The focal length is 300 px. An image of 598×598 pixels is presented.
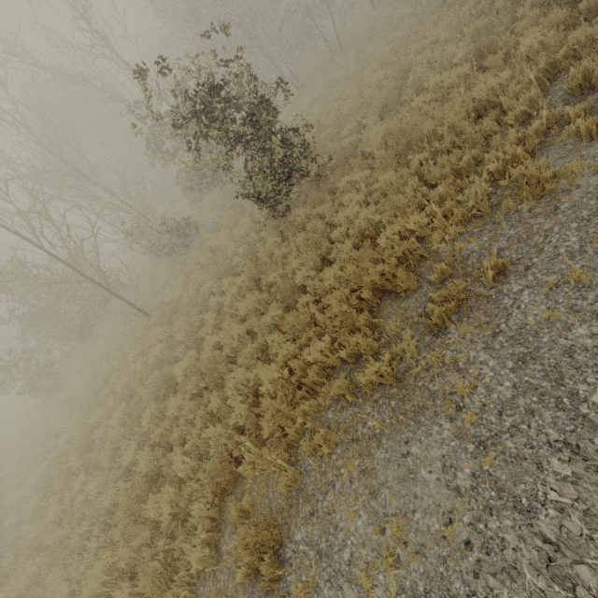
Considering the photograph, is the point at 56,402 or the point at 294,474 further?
the point at 56,402

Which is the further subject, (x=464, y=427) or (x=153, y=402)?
(x=153, y=402)

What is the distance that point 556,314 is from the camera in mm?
3244

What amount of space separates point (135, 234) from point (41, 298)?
7144 mm

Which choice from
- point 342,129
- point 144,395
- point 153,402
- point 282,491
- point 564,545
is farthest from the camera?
point 342,129

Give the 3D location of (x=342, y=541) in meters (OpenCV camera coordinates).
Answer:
(0.49, 2.74, 3.38)

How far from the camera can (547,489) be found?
2576mm

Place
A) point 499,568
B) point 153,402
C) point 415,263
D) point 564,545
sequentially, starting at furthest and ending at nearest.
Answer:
point 153,402 → point 415,263 → point 499,568 → point 564,545

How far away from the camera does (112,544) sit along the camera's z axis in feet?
20.8

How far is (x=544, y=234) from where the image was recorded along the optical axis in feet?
12.8

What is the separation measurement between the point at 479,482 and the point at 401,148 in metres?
6.69

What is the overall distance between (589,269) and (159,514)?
23.9ft

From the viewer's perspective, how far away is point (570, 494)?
247cm

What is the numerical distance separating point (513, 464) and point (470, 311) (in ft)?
5.94

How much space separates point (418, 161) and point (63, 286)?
1865 cm

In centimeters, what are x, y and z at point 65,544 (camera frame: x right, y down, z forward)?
(-563, 592, 722)

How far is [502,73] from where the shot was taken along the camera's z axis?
598 centimetres

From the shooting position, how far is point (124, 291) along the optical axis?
19562 mm

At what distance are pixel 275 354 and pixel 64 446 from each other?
10.2m

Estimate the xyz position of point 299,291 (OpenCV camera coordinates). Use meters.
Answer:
(0.01, -0.18, 6.76)

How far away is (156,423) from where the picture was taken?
750 centimetres

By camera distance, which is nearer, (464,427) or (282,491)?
(464,427)

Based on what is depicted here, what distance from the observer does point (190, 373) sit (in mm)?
7688
